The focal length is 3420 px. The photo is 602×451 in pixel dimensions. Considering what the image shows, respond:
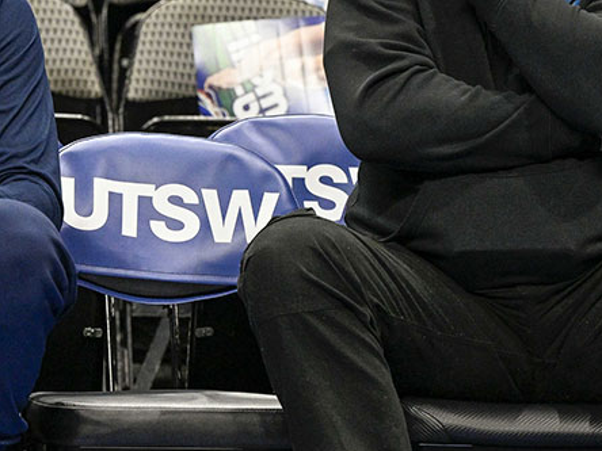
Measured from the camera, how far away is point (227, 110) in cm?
825

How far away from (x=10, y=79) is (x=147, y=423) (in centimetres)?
88

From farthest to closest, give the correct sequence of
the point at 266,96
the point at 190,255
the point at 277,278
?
the point at 266,96 → the point at 190,255 → the point at 277,278

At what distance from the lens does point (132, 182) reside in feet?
20.7

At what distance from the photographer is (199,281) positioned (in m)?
6.14

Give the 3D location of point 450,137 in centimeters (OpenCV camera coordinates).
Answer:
(23, -14, 531)

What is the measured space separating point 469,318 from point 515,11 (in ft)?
1.61

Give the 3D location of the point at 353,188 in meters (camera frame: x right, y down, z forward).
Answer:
(0.10, -0.07, 6.37)

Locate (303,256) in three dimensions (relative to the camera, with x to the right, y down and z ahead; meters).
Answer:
(0.00, 0.05, 5.01)

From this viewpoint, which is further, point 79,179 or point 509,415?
point 79,179

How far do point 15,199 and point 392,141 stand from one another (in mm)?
597

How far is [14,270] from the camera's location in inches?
194

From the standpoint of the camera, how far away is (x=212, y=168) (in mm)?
6333

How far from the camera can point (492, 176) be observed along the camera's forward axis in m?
5.41

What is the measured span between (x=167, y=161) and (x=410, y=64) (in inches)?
37.9

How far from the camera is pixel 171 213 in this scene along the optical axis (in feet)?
20.5

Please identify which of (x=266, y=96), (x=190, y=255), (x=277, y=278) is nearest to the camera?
(x=277, y=278)

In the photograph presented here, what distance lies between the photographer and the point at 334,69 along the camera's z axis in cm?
559

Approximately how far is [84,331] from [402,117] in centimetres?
171

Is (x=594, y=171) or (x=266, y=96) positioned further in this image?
(x=266, y=96)

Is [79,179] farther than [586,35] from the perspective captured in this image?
Yes

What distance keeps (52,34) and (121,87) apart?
0.77 metres

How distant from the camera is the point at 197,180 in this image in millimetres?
6317
